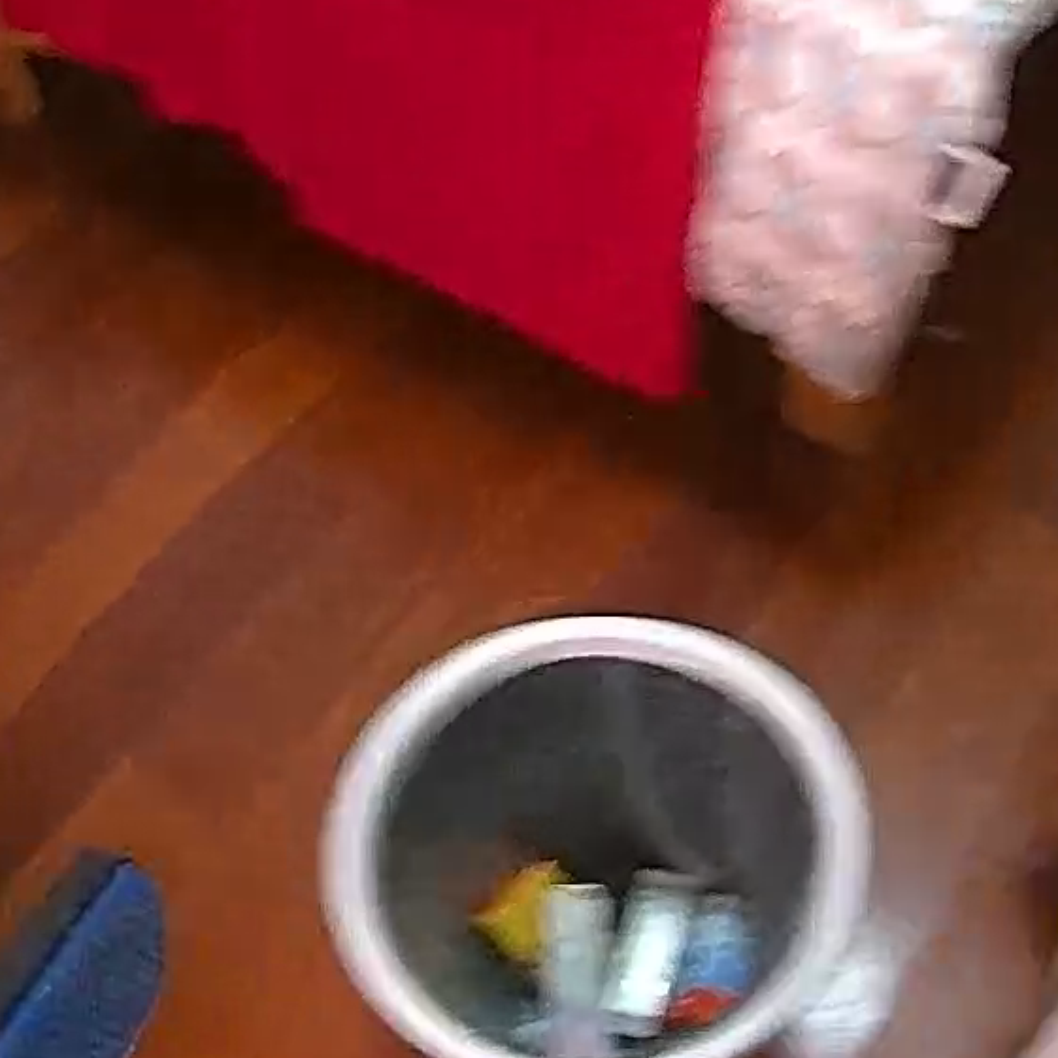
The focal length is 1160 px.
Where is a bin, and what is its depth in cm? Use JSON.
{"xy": [600, 847], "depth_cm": 71.5}
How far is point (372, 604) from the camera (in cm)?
92.2
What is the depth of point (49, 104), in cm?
150.6
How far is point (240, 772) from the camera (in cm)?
83.5
